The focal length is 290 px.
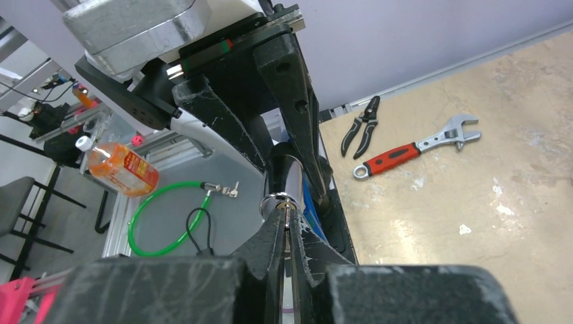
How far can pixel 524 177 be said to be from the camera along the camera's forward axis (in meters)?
0.481

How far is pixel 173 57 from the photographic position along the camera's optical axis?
0.503 feet

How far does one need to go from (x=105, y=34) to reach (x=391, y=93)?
0.685m

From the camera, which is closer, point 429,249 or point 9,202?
point 429,249

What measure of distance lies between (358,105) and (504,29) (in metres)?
0.362

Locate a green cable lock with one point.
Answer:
[165, 216]

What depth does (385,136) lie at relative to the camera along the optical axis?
0.623m

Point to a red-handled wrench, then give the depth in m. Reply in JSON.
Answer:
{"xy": [419, 149], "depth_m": 0.563}

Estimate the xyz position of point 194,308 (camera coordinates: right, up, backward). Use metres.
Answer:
(-0.010, -0.015, -0.030)

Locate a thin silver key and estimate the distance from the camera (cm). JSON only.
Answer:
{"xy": [288, 214], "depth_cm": 12.9}

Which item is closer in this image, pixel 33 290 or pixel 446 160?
pixel 446 160

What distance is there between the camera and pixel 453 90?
62.3 cm

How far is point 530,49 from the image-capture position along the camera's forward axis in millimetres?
611

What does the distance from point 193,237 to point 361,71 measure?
541mm

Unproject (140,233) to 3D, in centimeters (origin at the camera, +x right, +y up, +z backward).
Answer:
(-36.7, -16.3, -70.5)

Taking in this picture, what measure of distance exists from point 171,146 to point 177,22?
0.823 metres

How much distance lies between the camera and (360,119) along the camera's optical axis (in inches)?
25.97

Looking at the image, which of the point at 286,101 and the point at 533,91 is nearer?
the point at 286,101

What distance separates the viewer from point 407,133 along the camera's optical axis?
60.6cm

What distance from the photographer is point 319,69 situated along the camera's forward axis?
2.212 ft
